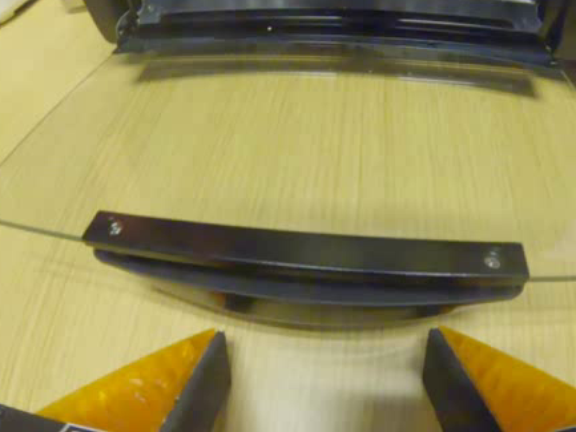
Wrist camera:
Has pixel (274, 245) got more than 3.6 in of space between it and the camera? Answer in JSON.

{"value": true}

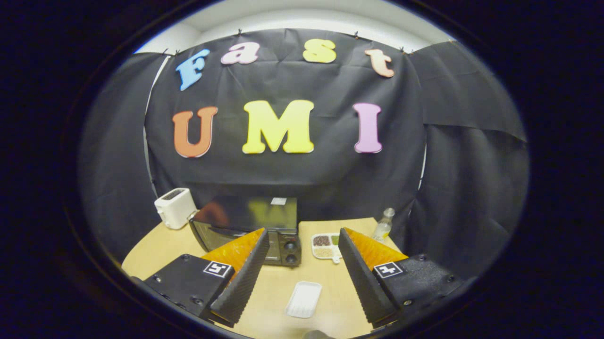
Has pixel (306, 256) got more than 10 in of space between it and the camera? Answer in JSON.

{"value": true}

